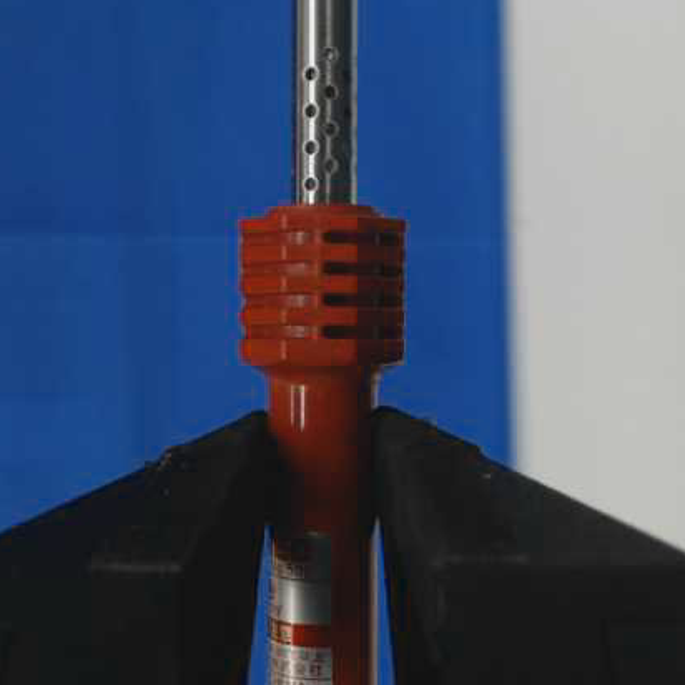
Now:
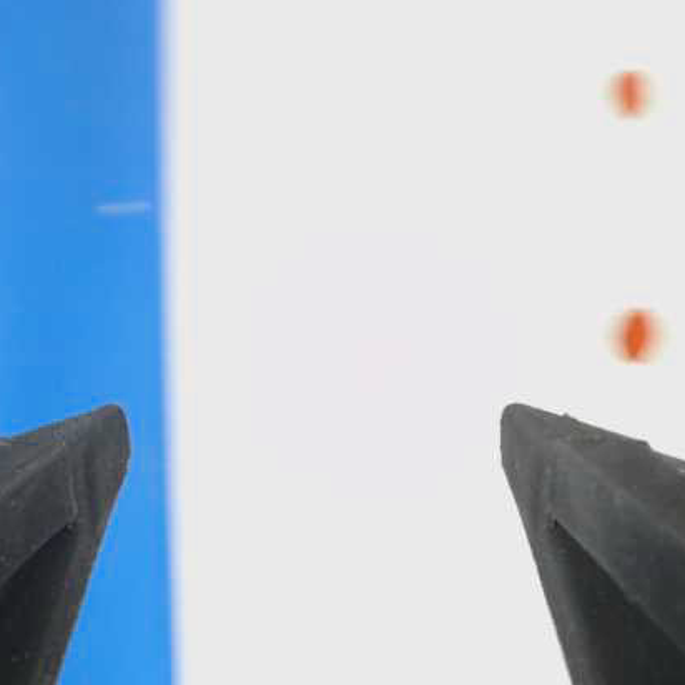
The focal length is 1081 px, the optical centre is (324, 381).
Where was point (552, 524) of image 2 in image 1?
on the gripper
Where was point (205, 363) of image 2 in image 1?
out of view
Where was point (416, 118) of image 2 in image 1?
out of view
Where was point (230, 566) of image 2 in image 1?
out of view
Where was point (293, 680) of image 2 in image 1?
[550, 60]
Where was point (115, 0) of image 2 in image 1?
out of view
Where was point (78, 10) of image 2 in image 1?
out of view
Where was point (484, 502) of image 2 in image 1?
out of view
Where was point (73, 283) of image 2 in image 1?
out of view
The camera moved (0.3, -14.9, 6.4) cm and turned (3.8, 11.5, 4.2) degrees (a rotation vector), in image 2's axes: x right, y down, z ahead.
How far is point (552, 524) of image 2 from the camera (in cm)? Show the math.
Same point in image 1: it moves with the camera, so can't triangulate
Estimated depth ≈ 13.8 cm
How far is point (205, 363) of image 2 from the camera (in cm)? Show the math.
Same point in image 1: out of view, so can't triangulate
Estimated depth ≈ 27.0 cm
